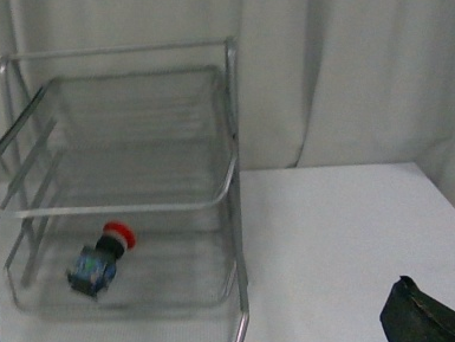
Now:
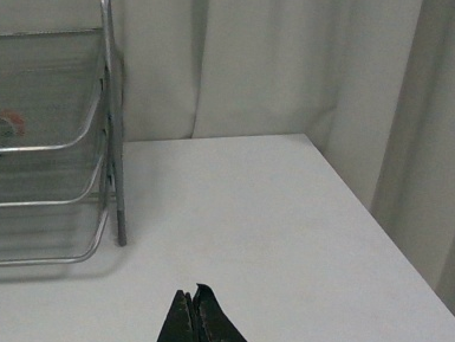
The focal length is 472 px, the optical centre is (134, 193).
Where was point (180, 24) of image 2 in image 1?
[293, 61]
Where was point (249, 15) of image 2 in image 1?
[366, 51]
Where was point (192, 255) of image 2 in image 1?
[313, 298]
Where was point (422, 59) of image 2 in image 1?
out of view
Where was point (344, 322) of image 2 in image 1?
out of view
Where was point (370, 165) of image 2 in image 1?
out of view
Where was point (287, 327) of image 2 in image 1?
out of view
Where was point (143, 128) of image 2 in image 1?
[249, 158]
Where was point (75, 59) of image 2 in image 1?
[191, 100]
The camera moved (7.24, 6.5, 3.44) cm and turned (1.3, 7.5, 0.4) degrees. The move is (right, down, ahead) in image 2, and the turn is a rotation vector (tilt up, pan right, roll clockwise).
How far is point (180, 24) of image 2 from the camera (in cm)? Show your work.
Match in image 1: (293, 61)
Lens distortion: small
With the camera's turn undone = (293, 61) rotated by (-1.3, -7.5, -0.4) degrees = (225, 76)
Disparity in y = 76 − 24 = 52 px
Pixels from centre = 76 − 193 = -117 px
Depth = (focal length × move down − pixels from centre × move ahead) ÷ disparity = (472 × 6.5 − (-117) × 3.44) ÷ 52 = (3068 − (-402.48)) ÷ 52 = 3470.48 ÷ 52 = 66.7 cm
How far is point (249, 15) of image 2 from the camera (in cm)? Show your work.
Match in image 1: (366, 51)
Lens distortion: small
With the camera's turn undone = (366, 51) rotated by (-1.3, -7.5, -0.4) degrees = (291, 68)
Disparity in y = 68 − 15 = 53 px
Pixels from centre = 68 − 193 = -125 px
Depth = (focal length × move down − pixels from centre × move ahead) ÷ disparity = (472 × 6.5 − (-125) × 3.44) ÷ 53 = (3068 − (-430)) ÷ 53 = 3498 ÷ 53 = 66.0 cm
